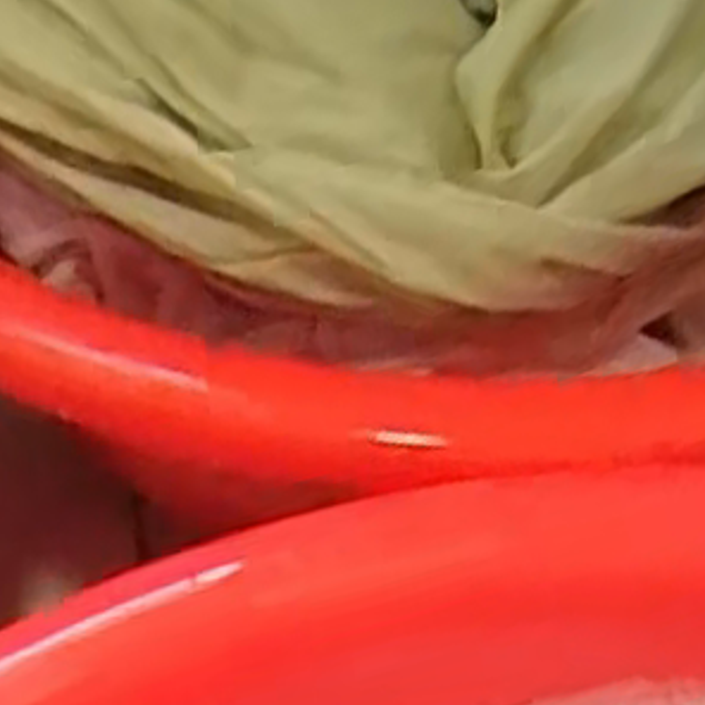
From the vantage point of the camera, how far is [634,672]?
1.183ft

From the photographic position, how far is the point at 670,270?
41.4cm

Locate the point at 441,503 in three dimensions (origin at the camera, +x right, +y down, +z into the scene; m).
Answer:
(0.020, 0.033, 0.357)

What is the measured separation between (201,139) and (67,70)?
4.0 cm

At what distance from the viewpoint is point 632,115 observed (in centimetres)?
39.2

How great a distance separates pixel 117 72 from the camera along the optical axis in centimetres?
41.4

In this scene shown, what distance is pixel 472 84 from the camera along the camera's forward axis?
1.325 ft

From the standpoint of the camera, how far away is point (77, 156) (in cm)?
41.3

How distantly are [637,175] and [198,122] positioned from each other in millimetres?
113

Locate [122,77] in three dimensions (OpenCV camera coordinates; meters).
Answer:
(-0.060, -0.072, 0.412)

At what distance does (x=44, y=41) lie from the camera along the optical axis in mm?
422

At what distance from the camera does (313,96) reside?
15.67 inches

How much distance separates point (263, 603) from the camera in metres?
0.348

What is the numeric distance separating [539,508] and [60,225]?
6.78 inches

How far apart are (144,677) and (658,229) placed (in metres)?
0.167

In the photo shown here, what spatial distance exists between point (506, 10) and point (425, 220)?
0.219 ft

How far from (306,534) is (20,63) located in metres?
0.154

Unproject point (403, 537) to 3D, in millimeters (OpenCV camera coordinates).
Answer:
(11, 40, 353)
